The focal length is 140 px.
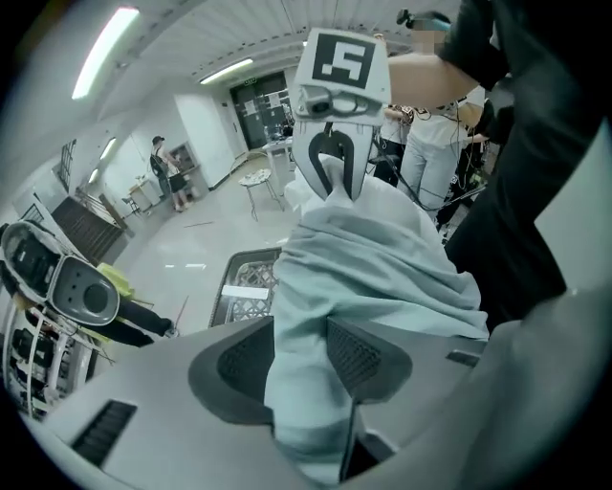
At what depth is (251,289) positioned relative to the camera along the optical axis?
413mm

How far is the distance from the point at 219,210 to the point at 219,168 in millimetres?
1766

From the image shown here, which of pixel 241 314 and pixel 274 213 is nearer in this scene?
pixel 241 314

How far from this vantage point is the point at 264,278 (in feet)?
1.420

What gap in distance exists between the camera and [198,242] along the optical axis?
1.721 m

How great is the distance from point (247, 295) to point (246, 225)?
1.555 meters

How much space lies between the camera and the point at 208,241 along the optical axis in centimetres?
169.1

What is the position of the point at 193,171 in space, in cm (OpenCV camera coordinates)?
(-238.3, -161.5, 250.2)

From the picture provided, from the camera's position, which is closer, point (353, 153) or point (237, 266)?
point (353, 153)

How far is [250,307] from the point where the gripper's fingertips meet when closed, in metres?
0.330

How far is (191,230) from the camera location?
6.450 ft

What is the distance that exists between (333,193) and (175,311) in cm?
172.8

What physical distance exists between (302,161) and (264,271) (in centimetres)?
36.8

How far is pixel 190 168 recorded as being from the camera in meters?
2.461

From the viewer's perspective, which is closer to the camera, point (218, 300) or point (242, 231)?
point (218, 300)

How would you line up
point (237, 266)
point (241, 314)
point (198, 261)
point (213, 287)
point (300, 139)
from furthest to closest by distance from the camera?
1. point (198, 261)
2. point (213, 287)
3. point (237, 266)
4. point (241, 314)
5. point (300, 139)

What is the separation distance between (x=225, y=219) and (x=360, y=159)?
2.212 metres

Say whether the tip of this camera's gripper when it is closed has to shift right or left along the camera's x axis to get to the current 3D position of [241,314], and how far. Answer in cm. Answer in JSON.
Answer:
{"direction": "left", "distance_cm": 17.9}

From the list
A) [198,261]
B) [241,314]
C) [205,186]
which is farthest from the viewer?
[205,186]

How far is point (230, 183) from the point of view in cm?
304.5

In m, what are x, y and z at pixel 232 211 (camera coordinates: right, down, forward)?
(-1.085, -0.521, 2.085)

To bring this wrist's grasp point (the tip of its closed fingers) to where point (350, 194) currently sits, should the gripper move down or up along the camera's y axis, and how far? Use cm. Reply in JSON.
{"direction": "up", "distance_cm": 11.8}

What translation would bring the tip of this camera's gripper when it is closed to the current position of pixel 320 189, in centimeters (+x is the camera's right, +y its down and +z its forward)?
(1.5, -12.4, 6.4)

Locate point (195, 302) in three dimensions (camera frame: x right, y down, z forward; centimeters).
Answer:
(-100.9, 54.4, 112.1)

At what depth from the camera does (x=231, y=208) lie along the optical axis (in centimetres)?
217.4

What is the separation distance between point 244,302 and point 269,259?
160 millimetres

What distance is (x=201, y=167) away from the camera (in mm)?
2603
